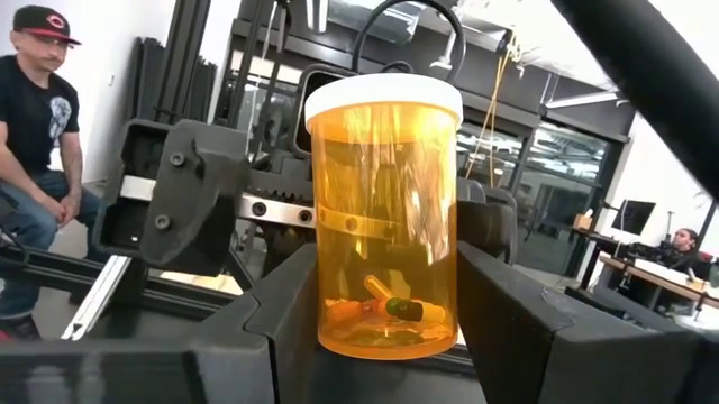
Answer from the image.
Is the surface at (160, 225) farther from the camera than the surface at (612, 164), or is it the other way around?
the surface at (612, 164)

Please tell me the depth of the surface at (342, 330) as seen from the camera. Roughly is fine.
0.1 meters

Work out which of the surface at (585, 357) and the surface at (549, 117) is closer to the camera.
the surface at (585, 357)

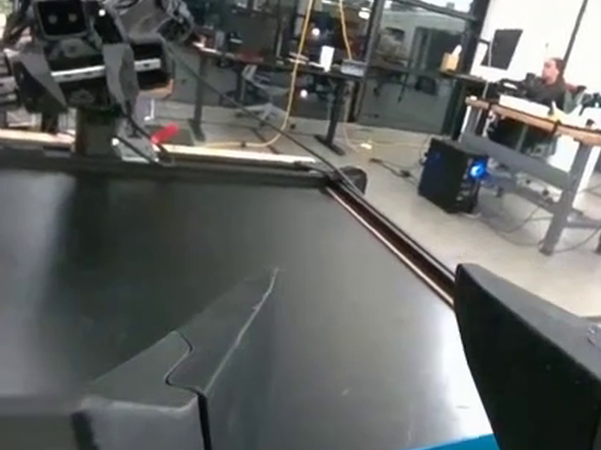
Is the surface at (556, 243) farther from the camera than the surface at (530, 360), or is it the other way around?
the surface at (556, 243)

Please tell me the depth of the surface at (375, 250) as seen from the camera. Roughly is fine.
0.6 meters

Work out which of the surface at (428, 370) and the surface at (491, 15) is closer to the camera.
the surface at (428, 370)

